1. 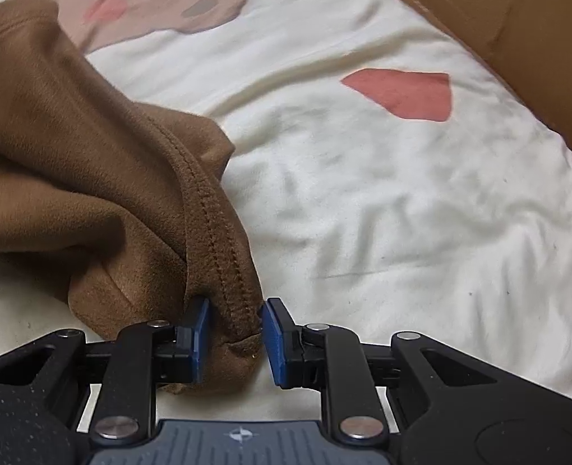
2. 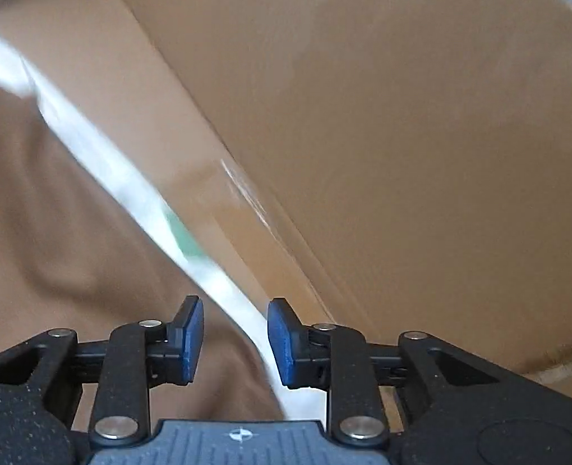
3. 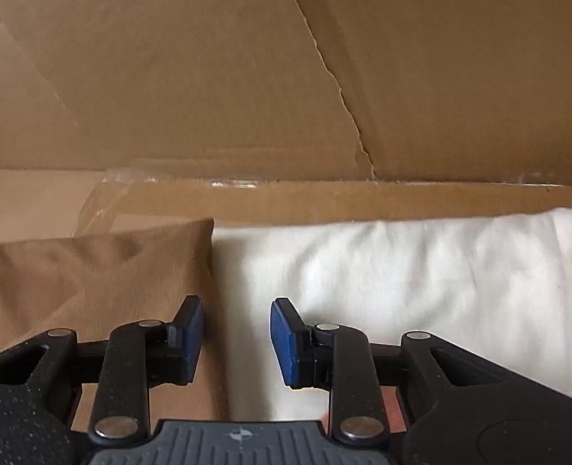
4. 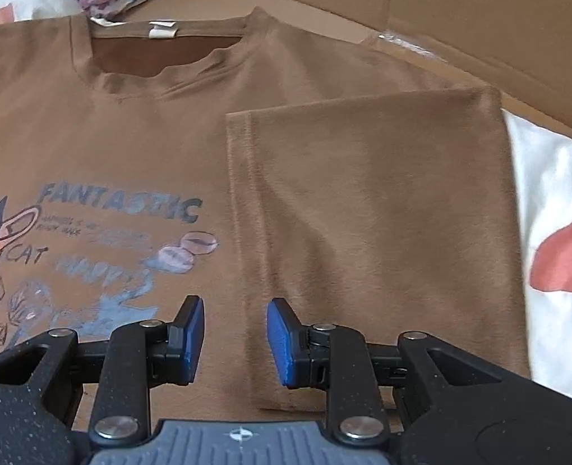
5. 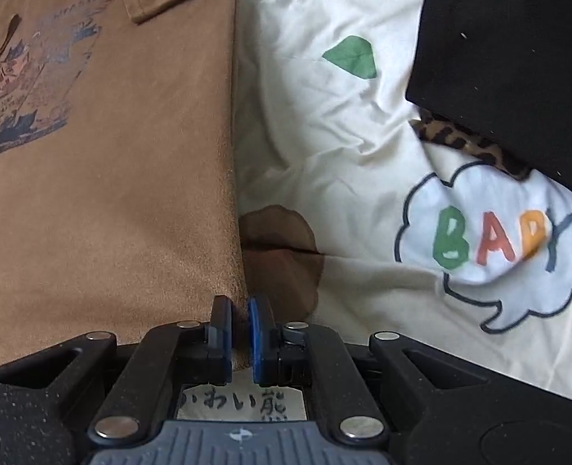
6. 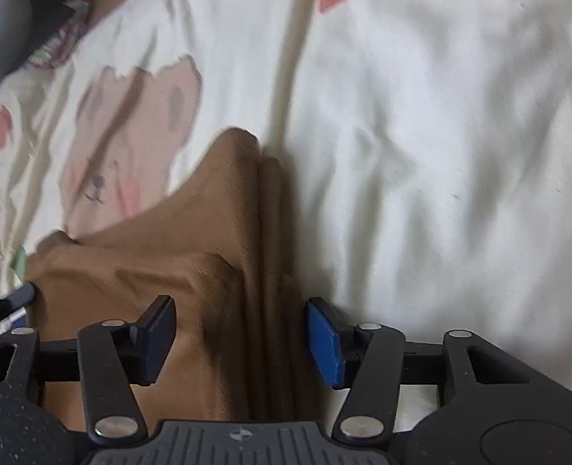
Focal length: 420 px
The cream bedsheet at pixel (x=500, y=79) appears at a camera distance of 126 mm.
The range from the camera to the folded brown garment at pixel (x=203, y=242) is 165 mm.
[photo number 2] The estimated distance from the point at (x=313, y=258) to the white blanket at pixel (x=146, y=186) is 102 mm.
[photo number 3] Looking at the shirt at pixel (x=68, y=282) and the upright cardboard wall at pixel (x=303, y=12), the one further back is the shirt.
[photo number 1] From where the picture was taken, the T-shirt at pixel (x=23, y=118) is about 141 mm away.
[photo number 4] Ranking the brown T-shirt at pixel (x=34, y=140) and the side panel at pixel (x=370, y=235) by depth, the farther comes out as the brown T-shirt.
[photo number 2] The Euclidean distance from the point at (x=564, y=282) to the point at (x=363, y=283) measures 106 mm.
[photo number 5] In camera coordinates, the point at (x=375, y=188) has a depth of 305 mm.
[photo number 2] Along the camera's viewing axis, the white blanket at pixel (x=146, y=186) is 216 mm out.
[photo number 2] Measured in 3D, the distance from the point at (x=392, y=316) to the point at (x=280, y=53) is 152 mm.
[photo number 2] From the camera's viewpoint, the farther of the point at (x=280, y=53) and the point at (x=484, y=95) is the point at (x=280, y=53).
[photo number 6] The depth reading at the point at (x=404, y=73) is 153 mm.
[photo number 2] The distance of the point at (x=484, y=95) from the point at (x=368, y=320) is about 126 mm.
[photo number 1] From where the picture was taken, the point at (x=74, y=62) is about 150 mm away.
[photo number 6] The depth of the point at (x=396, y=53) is 158 mm.
